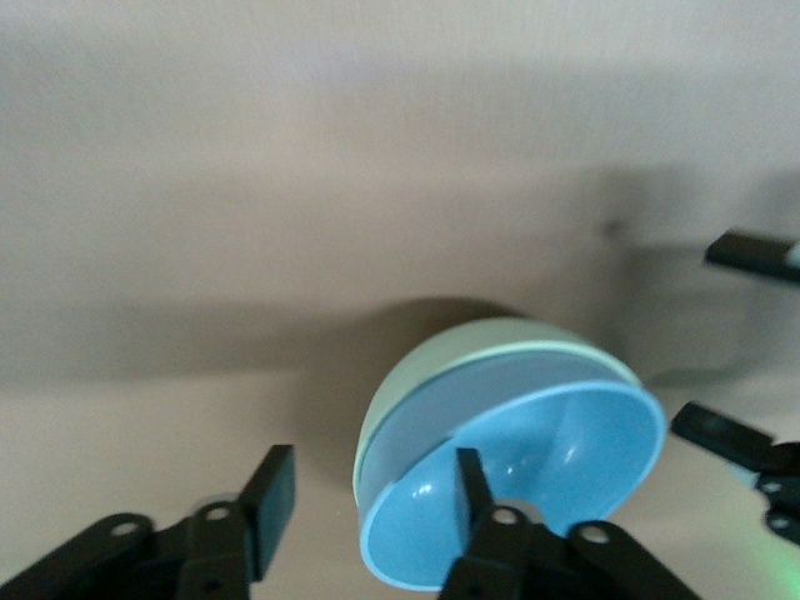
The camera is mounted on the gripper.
Query: How far must the jaws travel forward to reach the level of the green bowl at <408, 371>? Round it.
Result: 4 centimetres
Query: vertical gripper-frame offset to the green bowl at <408, 371>? Round it.
Result: up 3 centimetres
Query: Camera view: the green bowl at <408, 371> left or right of the gripper?
Result: right
